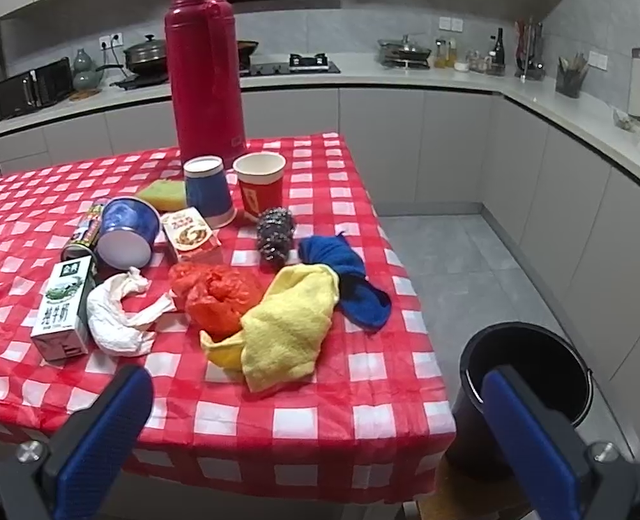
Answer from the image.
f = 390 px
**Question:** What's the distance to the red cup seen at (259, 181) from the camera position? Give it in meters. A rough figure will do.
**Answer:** ~0.48 m

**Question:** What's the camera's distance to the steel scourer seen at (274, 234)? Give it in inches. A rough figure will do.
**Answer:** ~17 in

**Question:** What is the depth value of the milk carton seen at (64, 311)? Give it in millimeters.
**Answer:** ~330 mm

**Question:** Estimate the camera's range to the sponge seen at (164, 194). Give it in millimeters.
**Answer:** ~560 mm

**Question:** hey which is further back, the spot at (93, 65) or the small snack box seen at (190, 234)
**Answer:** The spot at (93, 65)

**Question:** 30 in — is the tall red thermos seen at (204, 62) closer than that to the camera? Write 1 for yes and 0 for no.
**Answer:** 1

